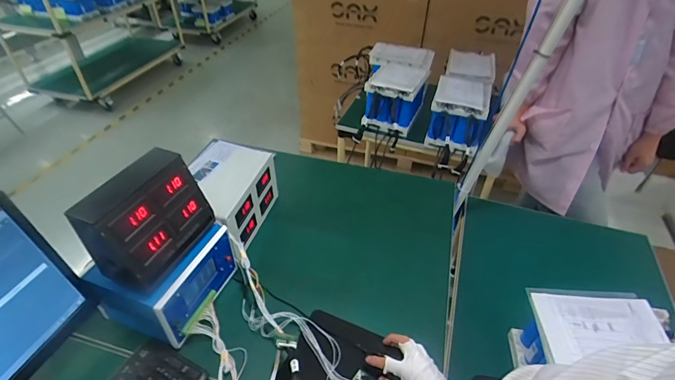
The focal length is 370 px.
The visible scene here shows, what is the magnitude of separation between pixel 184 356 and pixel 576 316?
0.715 metres

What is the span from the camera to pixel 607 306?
0.688 meters

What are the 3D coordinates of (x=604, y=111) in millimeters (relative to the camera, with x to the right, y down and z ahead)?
(749, -219, 1047)

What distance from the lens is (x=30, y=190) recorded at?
88.75 inches

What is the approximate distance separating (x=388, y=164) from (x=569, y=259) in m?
1.328

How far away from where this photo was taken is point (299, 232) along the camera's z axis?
0.944 meters

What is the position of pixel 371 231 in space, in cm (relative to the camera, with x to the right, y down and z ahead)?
(9.1, 11.1, 100.0)

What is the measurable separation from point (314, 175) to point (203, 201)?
42.0 centimetres

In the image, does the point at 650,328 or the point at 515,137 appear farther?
the point at 515,137

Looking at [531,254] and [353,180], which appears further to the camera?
[353,180]

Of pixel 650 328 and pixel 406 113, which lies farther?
pixel 406 113

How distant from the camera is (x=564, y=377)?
445 mm

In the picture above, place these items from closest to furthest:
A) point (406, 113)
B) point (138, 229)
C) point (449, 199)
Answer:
1. point (138, 229)
2. point (449, 199)
3. point (406, 113)

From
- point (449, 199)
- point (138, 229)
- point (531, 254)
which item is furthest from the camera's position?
point (449, 199)

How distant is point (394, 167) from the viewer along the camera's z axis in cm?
217.2

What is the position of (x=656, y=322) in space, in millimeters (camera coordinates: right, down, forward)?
(577, 240, 676)

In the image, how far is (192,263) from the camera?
27.38 inches

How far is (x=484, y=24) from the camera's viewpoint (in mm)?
1495

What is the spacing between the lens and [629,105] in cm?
105.7

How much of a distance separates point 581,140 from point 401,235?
0.577 meters

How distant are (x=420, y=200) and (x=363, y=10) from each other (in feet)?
3.339

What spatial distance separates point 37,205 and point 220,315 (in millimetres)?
2209

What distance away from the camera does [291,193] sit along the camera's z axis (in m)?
1.035
